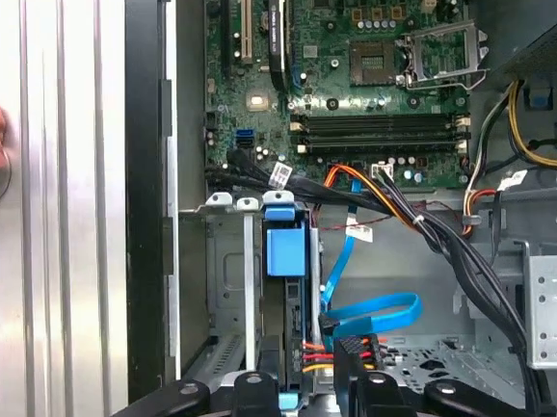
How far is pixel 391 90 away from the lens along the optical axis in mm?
353

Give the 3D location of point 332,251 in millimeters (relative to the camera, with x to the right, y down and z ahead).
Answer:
(53, 42, 370)

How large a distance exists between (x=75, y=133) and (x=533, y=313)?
0.417 meters

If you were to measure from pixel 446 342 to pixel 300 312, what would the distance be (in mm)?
209

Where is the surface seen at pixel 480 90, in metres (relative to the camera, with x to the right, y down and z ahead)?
(0.191, -0.112, 0.355)

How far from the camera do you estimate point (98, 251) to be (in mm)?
388

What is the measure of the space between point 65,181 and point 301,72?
0.861ft

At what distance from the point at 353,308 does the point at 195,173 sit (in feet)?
0.543

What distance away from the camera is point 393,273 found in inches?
14.48

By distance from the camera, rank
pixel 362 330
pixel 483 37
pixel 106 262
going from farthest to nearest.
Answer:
pixel 106 262
pixel 483 37
pixel 362 330

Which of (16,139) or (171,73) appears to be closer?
(171,73)

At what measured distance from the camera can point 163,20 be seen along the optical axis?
8.30 inches

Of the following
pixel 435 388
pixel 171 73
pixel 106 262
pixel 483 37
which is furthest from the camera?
pixel 106 262

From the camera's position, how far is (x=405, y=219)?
29.8 cm

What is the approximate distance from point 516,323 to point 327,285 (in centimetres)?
12.8

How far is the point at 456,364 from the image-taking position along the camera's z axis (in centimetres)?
30.6

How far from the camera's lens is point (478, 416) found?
96 mm

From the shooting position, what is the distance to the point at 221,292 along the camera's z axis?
37.2 centimetres

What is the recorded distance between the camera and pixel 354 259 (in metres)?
0.371

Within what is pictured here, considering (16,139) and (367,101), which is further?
(16,139)

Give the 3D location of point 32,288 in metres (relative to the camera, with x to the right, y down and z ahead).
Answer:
(-0.251, 0.082, 0.391)

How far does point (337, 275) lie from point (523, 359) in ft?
0.432

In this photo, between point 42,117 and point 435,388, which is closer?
point 435,388
